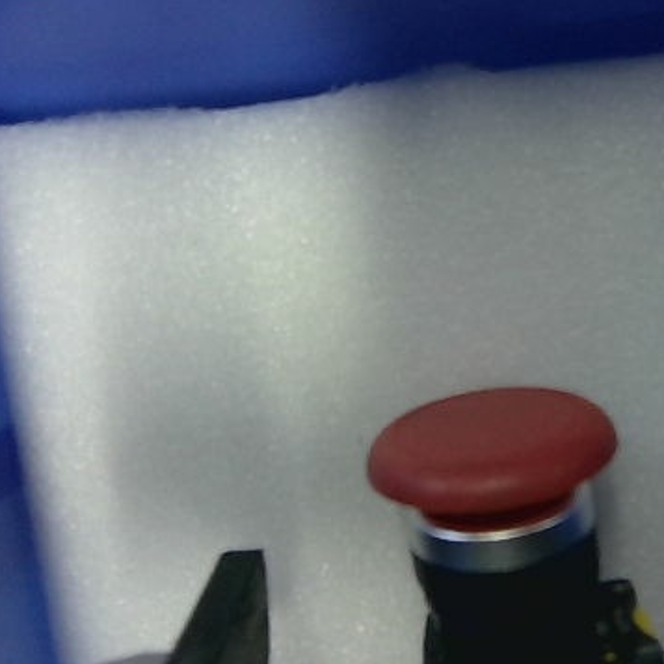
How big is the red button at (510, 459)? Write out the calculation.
Physical span ≈ 3.6 cm
Opposite edges: (369, 459), (610, 459)
Span in the image = 610 - 369 = 241 px
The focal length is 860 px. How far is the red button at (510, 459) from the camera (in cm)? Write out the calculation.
Depth = focal length · physical span / span in the image = 860 · 3.6 / 241 = 12.8 cm
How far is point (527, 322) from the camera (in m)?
0.153
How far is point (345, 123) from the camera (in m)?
0.150
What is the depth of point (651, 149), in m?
0.150
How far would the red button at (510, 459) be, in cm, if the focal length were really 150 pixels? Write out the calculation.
Depth = focal length · physical span / span in the image = 150 · 3.6 / 241 = 2.2 cm
